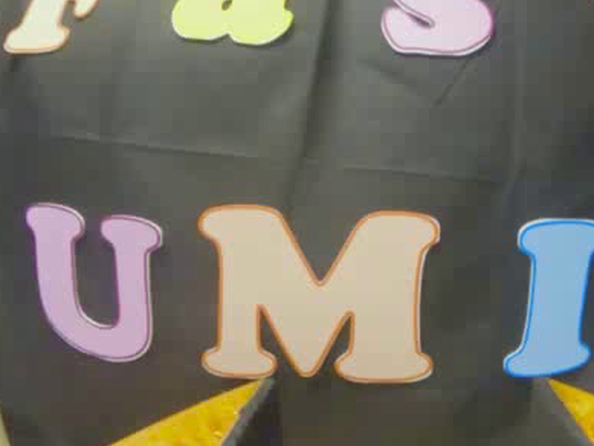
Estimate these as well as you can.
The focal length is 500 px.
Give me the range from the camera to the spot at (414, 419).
0.757 m
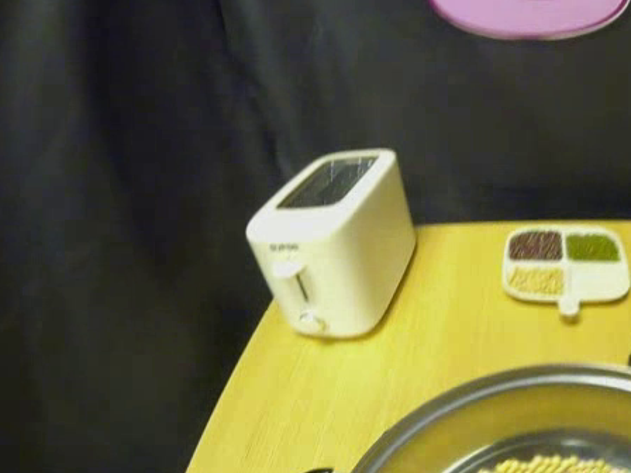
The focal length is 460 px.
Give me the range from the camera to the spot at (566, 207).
0.604 m
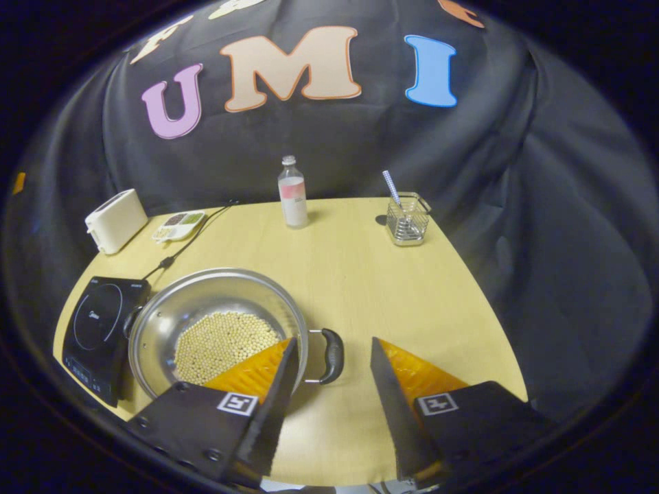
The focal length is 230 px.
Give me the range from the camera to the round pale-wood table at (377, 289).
0.375 m
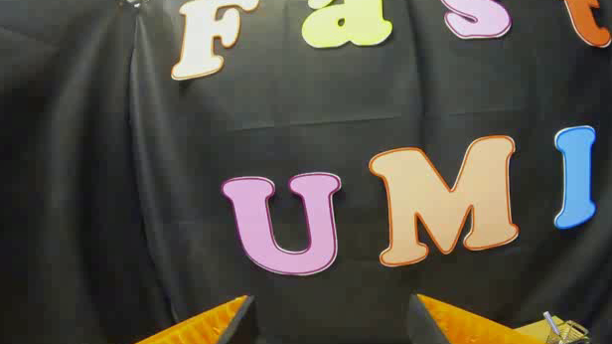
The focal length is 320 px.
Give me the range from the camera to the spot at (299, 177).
0.775 m
